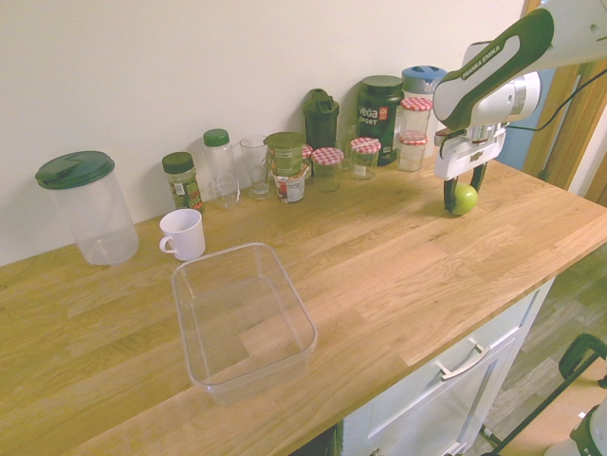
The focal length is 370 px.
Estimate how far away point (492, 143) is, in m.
0.816
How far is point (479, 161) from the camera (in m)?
0.811
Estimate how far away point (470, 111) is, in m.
0.609
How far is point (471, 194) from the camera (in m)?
0.892
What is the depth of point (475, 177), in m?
0.866
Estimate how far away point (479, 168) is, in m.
0.849
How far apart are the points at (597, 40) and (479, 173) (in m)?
0.441
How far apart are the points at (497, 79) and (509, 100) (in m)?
0.112
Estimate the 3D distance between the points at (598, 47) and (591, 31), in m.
0.023
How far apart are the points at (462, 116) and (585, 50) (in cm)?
18.8
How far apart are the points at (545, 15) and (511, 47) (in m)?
0.050
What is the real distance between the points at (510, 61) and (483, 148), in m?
0.328
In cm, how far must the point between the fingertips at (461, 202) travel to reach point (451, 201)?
5.9
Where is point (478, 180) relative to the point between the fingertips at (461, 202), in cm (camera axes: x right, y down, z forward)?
3.4, -5.0, -1.4
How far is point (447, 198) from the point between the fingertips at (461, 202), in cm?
6.2
